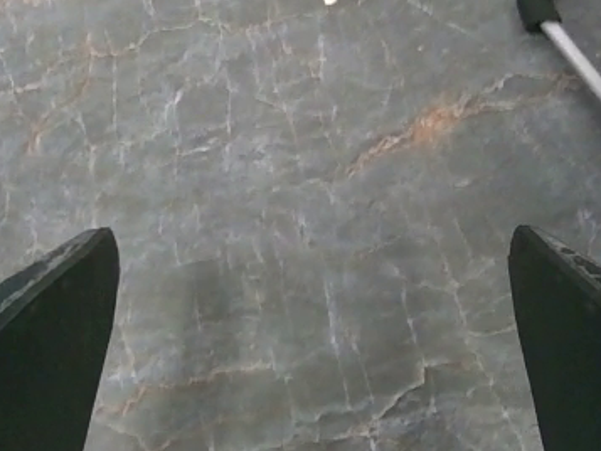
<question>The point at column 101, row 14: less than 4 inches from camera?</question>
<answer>No</answer>
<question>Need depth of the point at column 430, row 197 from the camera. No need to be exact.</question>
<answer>8 inches</answer>
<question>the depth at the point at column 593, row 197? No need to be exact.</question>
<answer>8 inches</answer>
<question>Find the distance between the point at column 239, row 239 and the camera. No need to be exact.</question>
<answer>8 inches</answer>
